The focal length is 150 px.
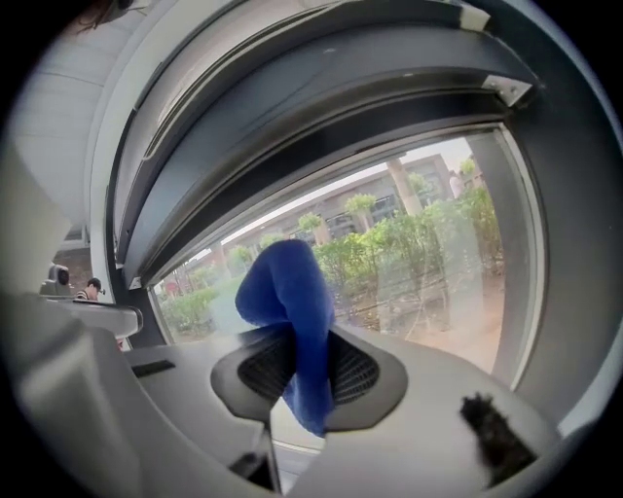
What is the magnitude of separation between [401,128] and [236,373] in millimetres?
172

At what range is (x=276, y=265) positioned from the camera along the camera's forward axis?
0.325 ft

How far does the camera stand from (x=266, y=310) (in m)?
0.10

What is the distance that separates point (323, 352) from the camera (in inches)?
3.21

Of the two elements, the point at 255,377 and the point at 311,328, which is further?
the point at 311,328

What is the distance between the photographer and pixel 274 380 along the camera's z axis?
67 millimetres

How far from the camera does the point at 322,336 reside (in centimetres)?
8.3

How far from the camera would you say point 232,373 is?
1.71 inches

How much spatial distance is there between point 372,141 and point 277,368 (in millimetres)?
166

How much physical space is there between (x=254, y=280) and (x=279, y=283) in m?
0.02

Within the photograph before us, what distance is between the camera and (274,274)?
0.10 metres

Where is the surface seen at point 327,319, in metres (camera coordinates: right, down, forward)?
(0.009, 0.045, 0.087)

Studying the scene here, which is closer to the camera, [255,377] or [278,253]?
[255,377]

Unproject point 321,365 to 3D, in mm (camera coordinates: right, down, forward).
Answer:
(6, 77, 82)

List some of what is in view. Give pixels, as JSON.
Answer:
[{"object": "window glass", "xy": [419, 254]}]

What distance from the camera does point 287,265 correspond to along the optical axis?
98 millimetres

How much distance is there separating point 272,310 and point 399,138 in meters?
0.17
